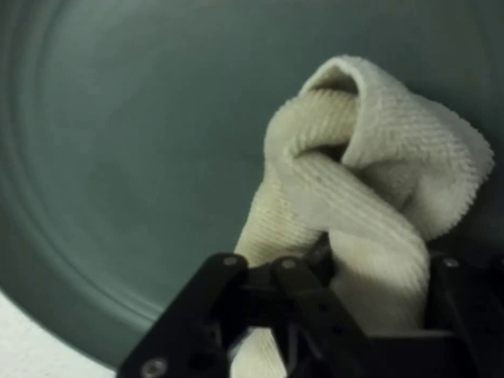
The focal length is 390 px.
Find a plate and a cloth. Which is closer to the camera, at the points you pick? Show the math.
Plate: at (111, 98), depth ~ 17.0 cm
Cloth: at (379, 164), depth ~ 13.0 cm
Comparison: 13.0 < 17.0
Closer: cloth
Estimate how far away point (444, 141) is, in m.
0.12
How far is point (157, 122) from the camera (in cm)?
17.2
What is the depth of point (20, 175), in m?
0.19
